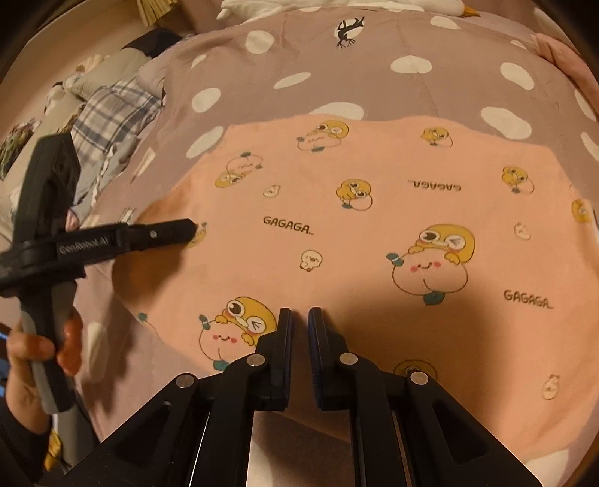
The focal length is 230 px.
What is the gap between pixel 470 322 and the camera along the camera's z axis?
85mm

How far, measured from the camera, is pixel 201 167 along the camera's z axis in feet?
0.725

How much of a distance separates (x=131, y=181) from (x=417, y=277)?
1.621 feet

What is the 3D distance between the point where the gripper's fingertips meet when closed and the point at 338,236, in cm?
5.5

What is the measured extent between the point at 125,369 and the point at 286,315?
16.5 cm

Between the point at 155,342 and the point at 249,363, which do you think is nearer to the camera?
the point at 249,363

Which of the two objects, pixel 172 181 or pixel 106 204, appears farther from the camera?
pixel 106 204

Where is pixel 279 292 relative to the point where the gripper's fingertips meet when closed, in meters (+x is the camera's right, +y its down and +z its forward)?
(-0.012, -0.017, 0.002)

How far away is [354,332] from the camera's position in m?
0.107

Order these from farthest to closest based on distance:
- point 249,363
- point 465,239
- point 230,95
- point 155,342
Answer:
point 230,95, point 155,342, point 465,239, point 249,363

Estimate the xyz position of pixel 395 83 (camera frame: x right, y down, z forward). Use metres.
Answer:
(0.127, -0.229, 0.220)

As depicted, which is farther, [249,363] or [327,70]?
[327,70]

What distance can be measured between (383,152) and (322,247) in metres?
0.091

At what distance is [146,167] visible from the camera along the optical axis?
353mm

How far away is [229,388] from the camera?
6.2cm

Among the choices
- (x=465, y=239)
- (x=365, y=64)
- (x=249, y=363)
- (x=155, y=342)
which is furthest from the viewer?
(x=365, y=64)

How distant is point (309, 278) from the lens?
13.1cm

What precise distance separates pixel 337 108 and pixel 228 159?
0.442ft

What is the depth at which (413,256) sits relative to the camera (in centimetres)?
11.1

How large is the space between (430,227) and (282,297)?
9.3cm

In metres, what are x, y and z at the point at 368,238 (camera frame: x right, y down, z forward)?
(0.040, -0.012, 0.129)

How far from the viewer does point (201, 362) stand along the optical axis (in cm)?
12.2

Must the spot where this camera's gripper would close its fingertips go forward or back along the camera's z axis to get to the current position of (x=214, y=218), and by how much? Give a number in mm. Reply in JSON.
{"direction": "forward", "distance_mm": 50}

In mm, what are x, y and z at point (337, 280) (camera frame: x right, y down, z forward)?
(21, 12, 124)

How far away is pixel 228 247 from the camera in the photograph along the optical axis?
0.523ft

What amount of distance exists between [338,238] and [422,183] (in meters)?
0.068

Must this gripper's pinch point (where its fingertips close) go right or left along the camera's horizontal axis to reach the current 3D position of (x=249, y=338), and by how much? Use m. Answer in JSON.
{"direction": "left", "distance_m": 0.028}
